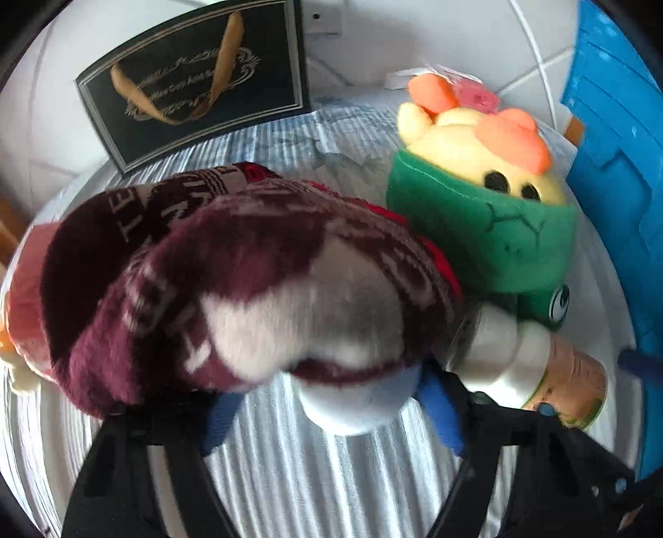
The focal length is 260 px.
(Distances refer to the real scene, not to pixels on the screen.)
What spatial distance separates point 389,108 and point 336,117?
0.273 feet

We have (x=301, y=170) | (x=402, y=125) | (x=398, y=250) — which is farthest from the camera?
(x=301, y=170)

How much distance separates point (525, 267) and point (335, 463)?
0.436 ft

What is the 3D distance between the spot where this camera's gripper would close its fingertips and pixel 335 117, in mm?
273

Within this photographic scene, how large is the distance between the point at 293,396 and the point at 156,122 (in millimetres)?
320

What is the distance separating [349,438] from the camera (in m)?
0.114

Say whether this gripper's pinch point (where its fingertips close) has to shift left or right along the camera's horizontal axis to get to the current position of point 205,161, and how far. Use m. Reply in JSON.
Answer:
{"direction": "left", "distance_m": 0.139}

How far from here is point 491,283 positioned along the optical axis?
100 millimetres

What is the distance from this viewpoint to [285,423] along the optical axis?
0.118 metres

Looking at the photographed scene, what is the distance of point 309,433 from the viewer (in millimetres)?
116

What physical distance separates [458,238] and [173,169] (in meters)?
0.295

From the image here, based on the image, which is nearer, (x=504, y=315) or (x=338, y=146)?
(x=504, y=315)

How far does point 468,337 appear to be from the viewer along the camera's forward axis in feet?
0.309

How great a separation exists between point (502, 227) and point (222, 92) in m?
0.297

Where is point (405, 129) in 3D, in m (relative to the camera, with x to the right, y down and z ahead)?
(0.053, -0.106, 0.152)

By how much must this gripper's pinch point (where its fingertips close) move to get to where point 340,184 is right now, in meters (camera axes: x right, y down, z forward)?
(0.009, -0.114, 0.073)

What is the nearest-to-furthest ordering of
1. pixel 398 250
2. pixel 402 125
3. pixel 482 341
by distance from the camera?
pixel 398 250 < pixel 482 341 < pixel 402 125

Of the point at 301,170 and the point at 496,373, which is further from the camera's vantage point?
the point at 301,170

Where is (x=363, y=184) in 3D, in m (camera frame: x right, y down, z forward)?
(0.028, -0.080, 0.203)

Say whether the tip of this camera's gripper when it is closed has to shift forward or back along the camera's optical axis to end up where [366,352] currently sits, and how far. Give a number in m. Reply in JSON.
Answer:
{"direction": "back", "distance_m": 0.072}

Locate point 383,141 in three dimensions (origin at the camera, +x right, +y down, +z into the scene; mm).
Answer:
(57, -147, 238)

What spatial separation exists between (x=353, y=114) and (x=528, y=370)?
1.047 feet

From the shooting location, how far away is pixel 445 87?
13.1 cm

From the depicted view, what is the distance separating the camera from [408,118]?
146 millimetres

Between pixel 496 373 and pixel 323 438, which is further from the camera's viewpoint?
pixel 323 438

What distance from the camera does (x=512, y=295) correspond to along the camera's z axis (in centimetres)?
10.4

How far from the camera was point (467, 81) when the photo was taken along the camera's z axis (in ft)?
0.825
